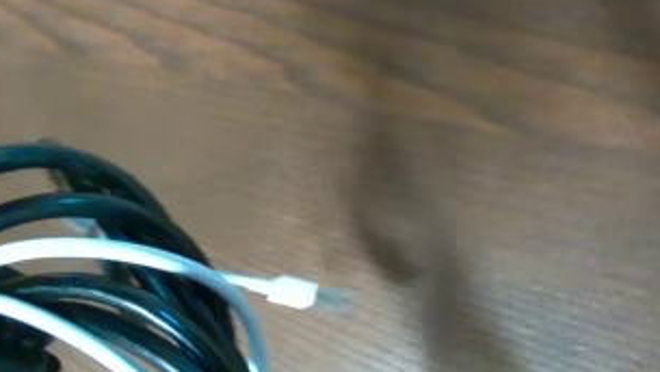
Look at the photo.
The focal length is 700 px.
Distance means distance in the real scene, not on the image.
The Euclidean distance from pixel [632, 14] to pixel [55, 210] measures 19.8 cm.
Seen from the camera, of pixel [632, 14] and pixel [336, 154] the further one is pixel [336, 154].
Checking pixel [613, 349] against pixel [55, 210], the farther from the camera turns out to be pixel [613, 349].
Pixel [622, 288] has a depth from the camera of 22.5 cm.
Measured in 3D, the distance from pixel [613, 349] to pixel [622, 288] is 2.0 cm.
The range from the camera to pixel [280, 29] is 32.1 cm.
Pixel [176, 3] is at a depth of 36.1 cm.
